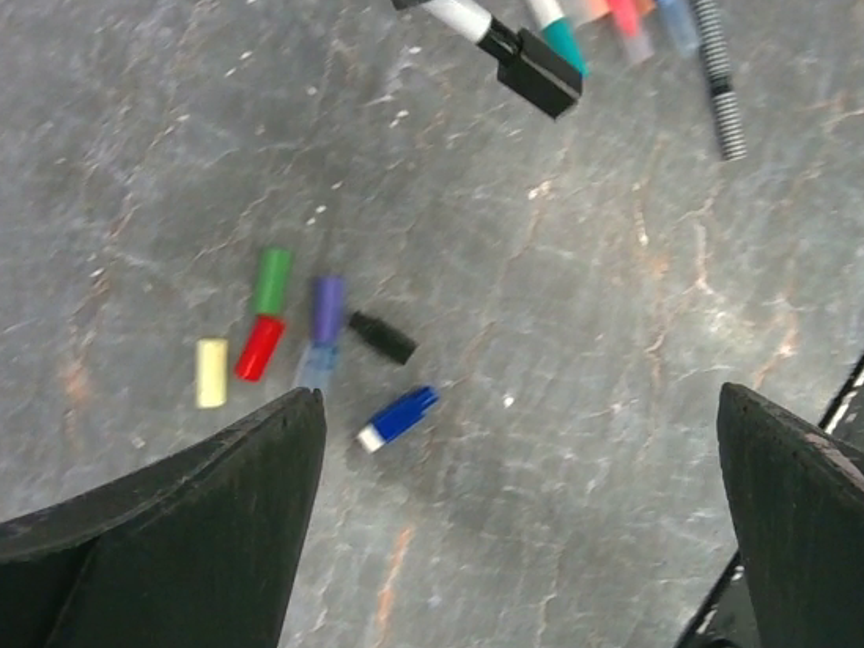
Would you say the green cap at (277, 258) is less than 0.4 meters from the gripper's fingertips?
Yes
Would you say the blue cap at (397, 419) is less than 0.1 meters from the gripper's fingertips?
No
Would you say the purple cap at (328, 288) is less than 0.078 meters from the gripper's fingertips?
No
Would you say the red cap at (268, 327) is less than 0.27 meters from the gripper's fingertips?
Yes
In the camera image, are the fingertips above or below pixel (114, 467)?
Above
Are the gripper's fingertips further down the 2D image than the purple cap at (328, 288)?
Yes
